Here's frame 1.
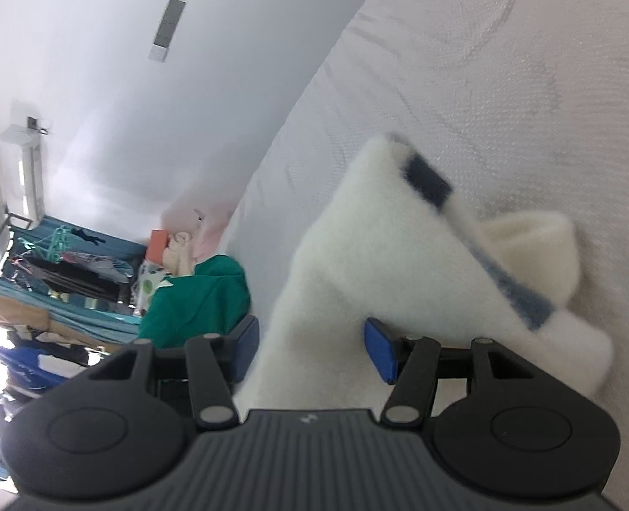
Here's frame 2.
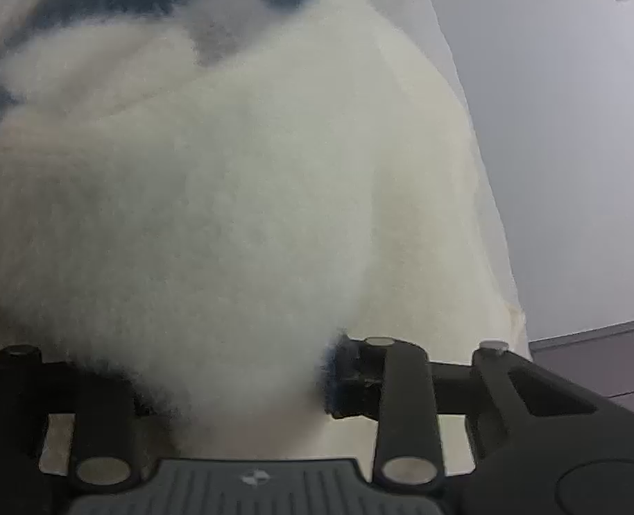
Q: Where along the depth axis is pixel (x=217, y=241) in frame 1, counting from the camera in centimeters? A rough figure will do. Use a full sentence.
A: Pixel (x=217, y=241) in frame 1 appears at a camera distance of 174 cm.
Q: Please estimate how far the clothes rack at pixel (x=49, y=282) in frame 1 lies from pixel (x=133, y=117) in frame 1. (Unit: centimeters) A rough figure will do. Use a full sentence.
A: The distance from the clothes rack at pixel (x=49, y=282) in frame 1 to pixel (x=133, y=117) in frame 1 is 114 cm.
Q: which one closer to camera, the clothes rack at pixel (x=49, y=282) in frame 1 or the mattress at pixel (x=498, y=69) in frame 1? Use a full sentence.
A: For the clothes rack at pixel (x=49, y=282) in frame 1 versus the mattress at pixel (x=498, y=69) in frame 1, closer to the camera is the mattress.
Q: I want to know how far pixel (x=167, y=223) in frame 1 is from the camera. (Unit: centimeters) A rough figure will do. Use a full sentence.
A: Looking through the camera, pixel (x=167, y=223) in frame 1 is about 208 cm away.
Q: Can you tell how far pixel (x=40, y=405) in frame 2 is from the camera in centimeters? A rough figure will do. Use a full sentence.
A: Seen from the camera, pixel (x=40, y=405) in frame 2 lies at a depth of 8 cm.
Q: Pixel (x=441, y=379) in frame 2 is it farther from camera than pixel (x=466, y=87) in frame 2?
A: no
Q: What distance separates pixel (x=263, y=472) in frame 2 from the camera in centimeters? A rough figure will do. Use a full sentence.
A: The distance between the lens and pixel (x=263, y=472) in frame 2 is 6 cm.
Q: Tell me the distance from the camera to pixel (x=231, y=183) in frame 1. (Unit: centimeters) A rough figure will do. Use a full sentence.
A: Relative to the camera, pixel (x=231, y=183) in frame 1 sits at a depth of 190 cm.
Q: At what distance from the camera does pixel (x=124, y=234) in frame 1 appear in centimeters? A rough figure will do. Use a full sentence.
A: The z-distance from the camera to pixel (x=124, y=234) in frame 1 is 211 cm.
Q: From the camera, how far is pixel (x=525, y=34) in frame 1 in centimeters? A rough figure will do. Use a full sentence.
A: The distance from the camera to pixel (x=525, y=34) in frame 1 comes out to 17 cm.
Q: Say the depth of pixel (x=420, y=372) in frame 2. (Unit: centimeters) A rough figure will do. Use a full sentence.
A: The camera is separated from pixel (x=420, y=372) in frame 2 by 10 cm.
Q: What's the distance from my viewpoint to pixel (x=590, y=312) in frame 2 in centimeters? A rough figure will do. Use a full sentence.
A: The distance from the camera to pixel (x=590, y=312) in frame 2 comes out to 196 cm.
